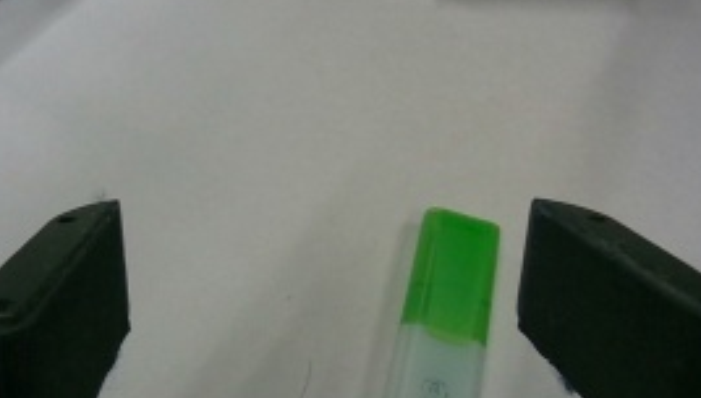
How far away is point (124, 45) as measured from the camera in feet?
0.701

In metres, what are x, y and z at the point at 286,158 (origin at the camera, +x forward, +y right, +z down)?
(0.198, -0.023, -0.014)

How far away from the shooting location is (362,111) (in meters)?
0.213

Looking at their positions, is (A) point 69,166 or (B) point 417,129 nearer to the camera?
(A) point 69,166

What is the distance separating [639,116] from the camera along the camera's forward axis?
0.230 m

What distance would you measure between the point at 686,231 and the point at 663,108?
0.054m

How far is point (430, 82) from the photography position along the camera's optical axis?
224mm

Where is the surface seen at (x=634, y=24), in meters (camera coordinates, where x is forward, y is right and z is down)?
(0.255, 0.119, -0.074)

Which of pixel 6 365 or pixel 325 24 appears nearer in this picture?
pixel 6 365

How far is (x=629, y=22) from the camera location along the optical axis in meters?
0.255

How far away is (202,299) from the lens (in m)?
0.168

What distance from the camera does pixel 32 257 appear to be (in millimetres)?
71

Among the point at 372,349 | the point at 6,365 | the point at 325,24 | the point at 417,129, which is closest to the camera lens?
the point at 6,365

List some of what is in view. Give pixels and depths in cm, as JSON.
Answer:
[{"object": "green highlighter", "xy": [438, 352], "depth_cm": 15.7}]

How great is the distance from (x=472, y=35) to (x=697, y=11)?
4.08 inches

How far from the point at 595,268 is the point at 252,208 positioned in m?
0.122

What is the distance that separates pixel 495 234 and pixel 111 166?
0.128 meters

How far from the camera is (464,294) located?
166 mm
